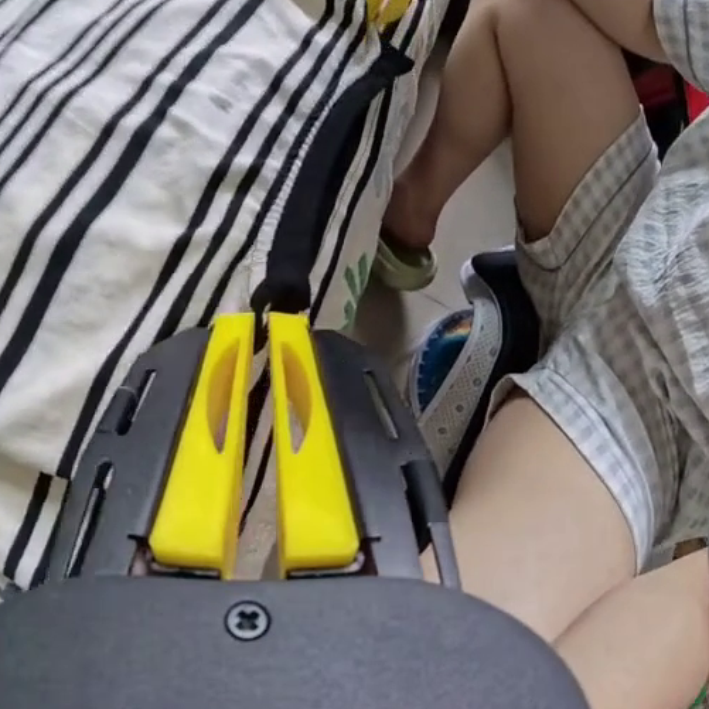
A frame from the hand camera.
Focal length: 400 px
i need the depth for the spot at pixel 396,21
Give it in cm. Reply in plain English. It's about 30.4 cm away.
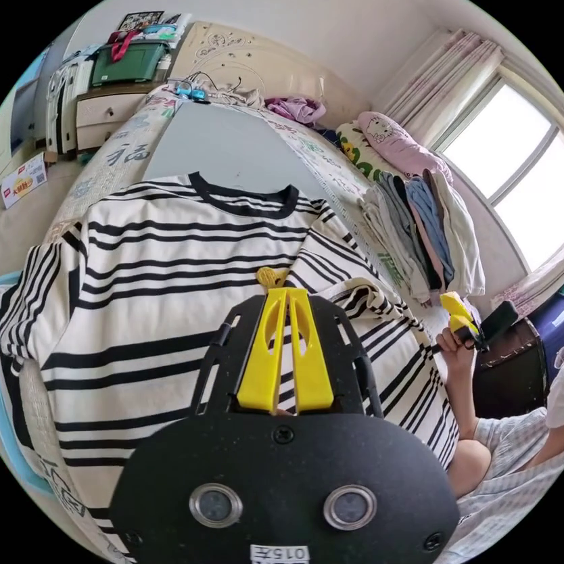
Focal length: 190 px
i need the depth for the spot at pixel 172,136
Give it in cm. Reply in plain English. It's about 39.3 cm away.
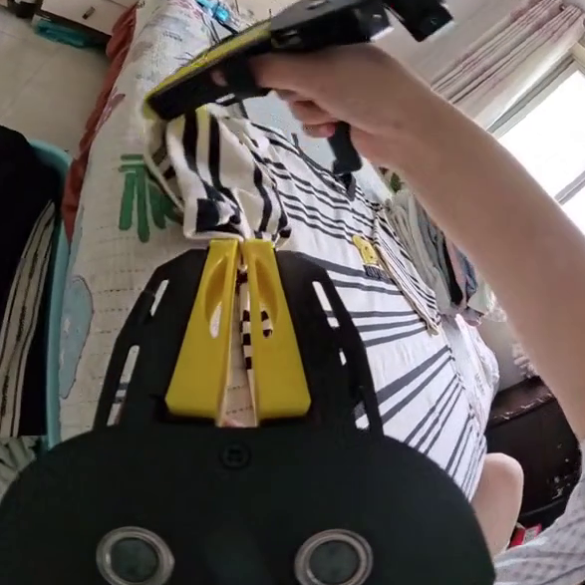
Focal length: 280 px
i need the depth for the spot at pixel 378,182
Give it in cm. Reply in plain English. It's about 115.0 cm away.
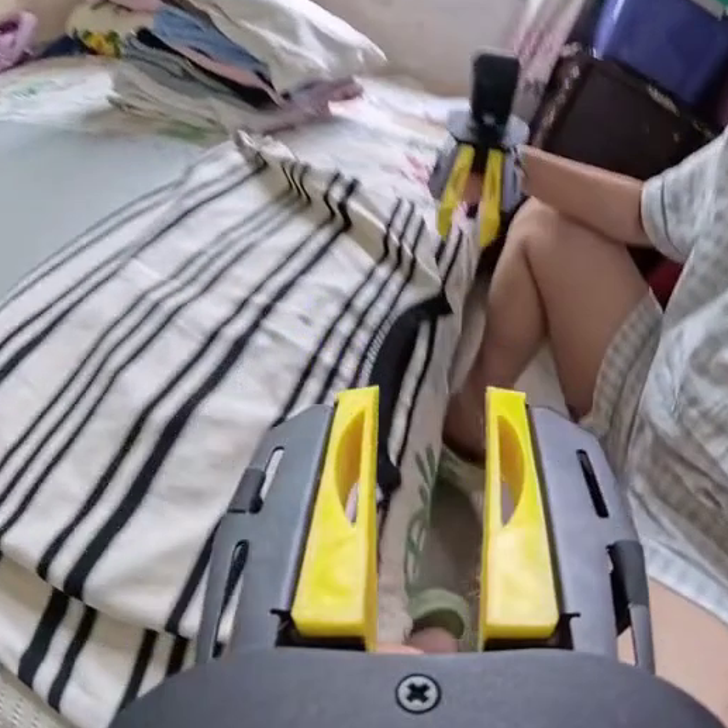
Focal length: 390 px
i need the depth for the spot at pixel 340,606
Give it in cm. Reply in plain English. It's about 6.1 cm away.
